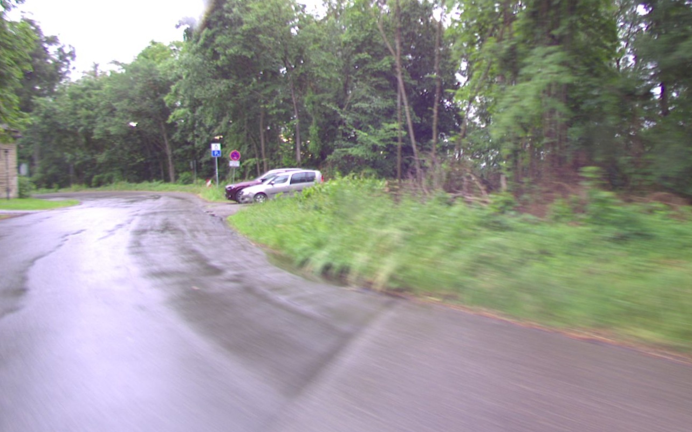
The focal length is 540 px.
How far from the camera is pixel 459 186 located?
1540 cm

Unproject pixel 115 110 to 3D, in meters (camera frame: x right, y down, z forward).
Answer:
(-22.08, -10.04, 54.24)

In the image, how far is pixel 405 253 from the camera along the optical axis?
836cm

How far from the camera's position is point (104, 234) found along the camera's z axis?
57.3 ft

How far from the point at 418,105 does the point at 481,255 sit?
121ft

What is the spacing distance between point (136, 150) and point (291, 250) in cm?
6063

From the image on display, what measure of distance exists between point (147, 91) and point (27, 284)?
192 ft

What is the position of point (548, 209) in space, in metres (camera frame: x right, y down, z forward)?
(4.76, -0.13, 12.24)

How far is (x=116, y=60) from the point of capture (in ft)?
258

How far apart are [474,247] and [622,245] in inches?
82.9

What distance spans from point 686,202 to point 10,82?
24219 millimetres

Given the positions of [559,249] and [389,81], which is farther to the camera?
[389,81]

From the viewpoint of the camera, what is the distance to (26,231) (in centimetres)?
1862

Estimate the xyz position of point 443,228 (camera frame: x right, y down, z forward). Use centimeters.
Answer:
(169, 21, 919)

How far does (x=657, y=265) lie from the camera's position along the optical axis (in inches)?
236

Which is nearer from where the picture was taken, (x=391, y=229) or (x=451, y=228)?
(x=391, y=229)

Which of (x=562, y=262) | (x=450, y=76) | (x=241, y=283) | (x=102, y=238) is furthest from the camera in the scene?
(x=450, y=76)

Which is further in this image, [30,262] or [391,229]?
[30,262]

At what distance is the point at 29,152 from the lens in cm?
8270

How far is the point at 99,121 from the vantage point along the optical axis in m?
60.9

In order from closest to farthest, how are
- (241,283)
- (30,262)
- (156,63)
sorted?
(30,262) < (241,283) < (156,63)

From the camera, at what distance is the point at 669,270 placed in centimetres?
585

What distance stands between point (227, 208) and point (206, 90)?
12501mm
